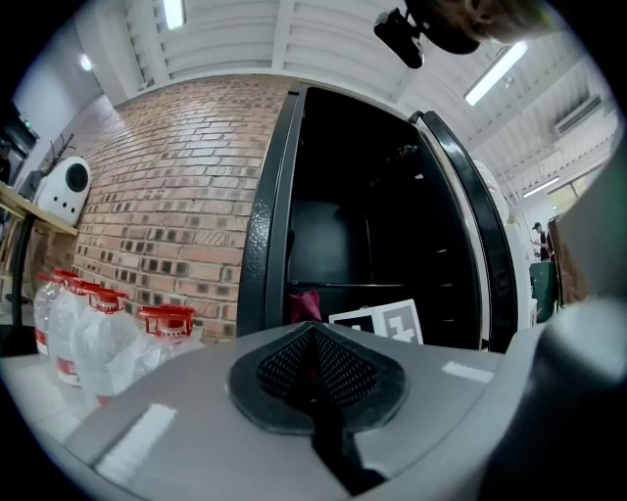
estimated depth of the point at <255, 134> (inches): 24.1
d_depth(the point at <224, 150>, the point at <329, 252>) (inches): 3.2
the point at <347, 366> depth (from camera) (inches): 2.9
camera range to the point at <220, 306> (inches): 16.4
the point at <327, 259> range from camera (inches): 18.5
the point at <375, 324> z distance from camera (inches): 5.0
the point at <224, 150> distance from the point at <375, 324> (inches): 33.2
true distance the point at <255, 134> to the point at <329, 252> (inches): 27.9
